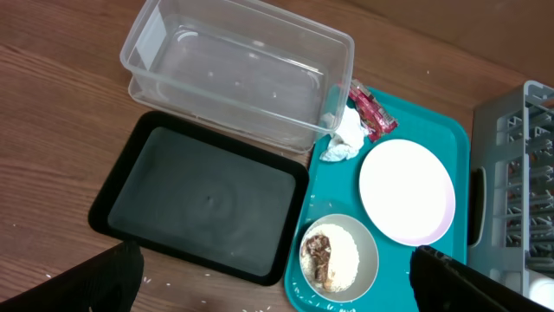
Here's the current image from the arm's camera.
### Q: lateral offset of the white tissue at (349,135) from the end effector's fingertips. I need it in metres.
right by 0.121 metres

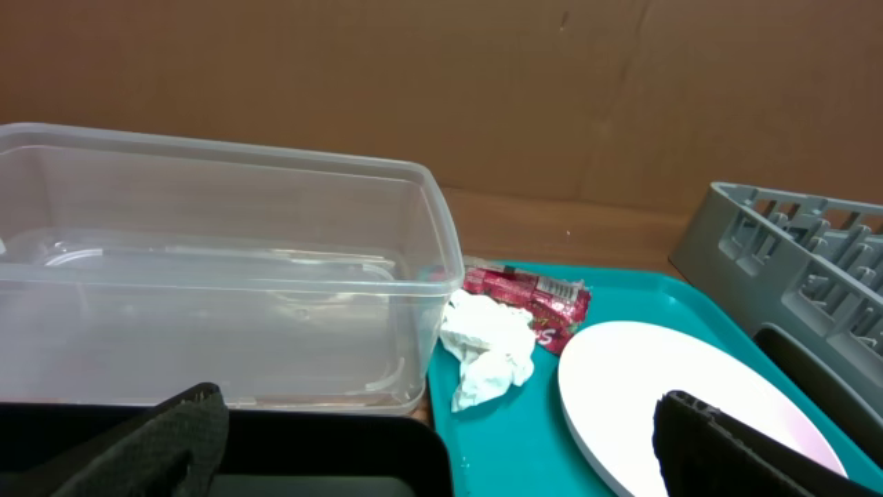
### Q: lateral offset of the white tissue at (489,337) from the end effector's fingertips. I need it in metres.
right by 0.033 metres

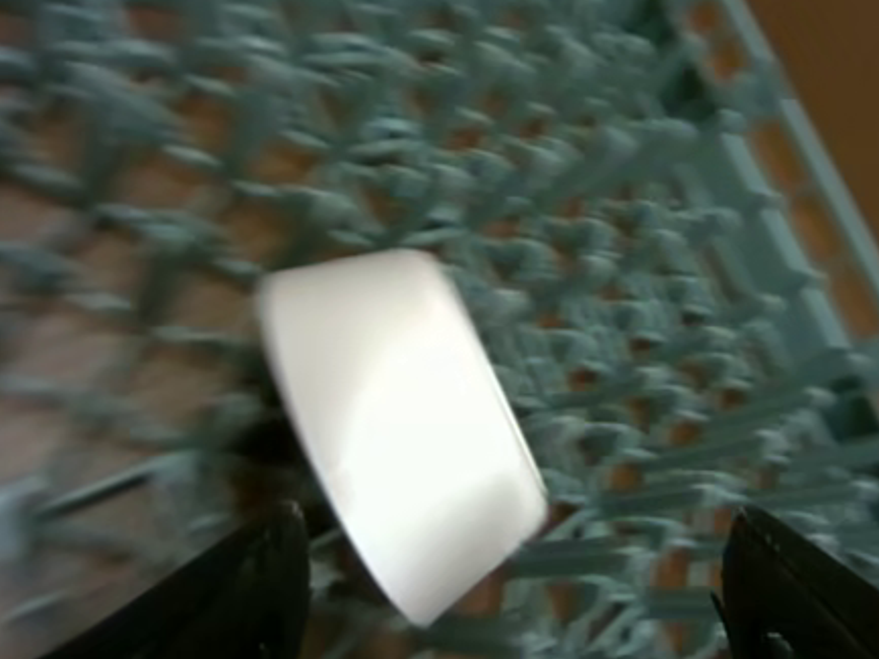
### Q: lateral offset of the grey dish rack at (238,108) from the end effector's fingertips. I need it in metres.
left by 0.125 metres

